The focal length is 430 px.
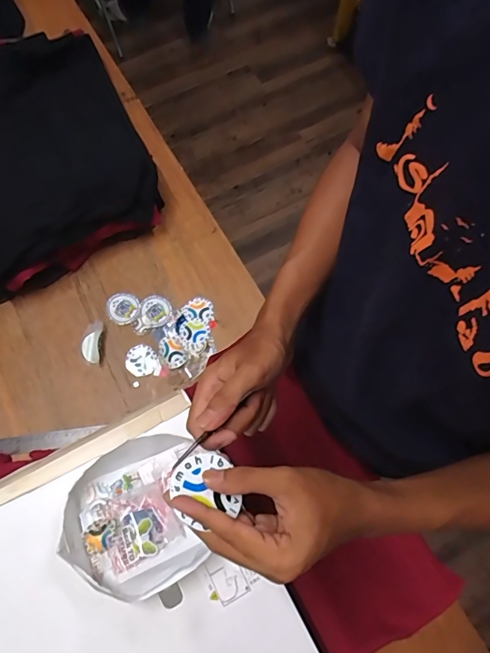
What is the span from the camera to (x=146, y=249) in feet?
2.709

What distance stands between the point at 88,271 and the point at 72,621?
1.828 ft

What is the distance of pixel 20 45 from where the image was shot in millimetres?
847

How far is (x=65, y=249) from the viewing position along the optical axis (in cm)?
74.1

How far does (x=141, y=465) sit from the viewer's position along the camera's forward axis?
0.540m

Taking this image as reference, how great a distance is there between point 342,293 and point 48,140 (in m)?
0.815

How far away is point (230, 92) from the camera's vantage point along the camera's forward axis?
199.7 centimetres

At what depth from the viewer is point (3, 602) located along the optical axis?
0.486 metres

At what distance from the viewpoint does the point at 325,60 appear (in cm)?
205.7

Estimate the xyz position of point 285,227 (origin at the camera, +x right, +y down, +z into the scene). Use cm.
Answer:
(16.7, -40.5, 175.3)

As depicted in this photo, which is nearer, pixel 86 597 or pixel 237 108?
pixel 86 597

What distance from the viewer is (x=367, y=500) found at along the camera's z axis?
343 millimetres

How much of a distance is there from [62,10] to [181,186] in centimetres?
62.3

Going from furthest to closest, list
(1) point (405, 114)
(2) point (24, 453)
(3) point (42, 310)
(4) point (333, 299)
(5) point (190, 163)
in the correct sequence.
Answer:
(5) point (190, 163) > (3) point (42, 310) > (2) point (24, 453) > (4) point (333, 299) > (1) point (405, 114)

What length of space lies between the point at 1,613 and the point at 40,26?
4.022ft

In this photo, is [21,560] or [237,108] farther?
[237,108]

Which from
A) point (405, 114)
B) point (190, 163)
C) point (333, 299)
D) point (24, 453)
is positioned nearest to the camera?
point (405, 114)

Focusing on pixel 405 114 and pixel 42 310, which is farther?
pixel 42 310

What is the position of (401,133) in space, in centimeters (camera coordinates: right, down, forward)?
(11.8, -14.5, 32.2)

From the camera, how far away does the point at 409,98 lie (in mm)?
298

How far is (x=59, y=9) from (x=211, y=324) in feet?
3.032

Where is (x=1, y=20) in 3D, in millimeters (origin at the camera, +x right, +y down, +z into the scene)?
(-596, -750, 1049)

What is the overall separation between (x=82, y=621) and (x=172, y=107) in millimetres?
1952
